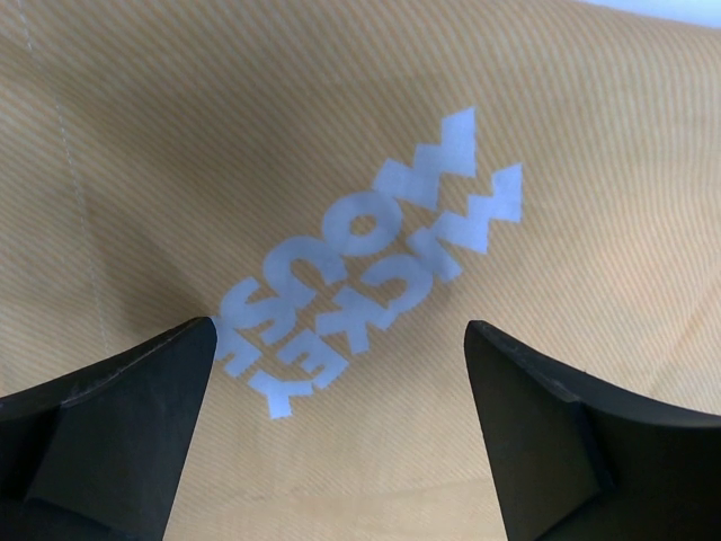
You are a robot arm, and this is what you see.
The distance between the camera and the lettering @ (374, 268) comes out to 15 centimeters.
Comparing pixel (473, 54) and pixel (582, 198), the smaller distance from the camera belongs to pixel (473, 54).
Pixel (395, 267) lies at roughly 16 centimeters from the camera.
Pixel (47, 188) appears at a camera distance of 12 centimeters.
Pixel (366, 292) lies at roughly 16 centimeters from the camera.
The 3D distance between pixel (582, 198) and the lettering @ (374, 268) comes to 8 centimeters.
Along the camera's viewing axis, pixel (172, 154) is 12 centimeters out.
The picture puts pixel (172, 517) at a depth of 19 centimeters.
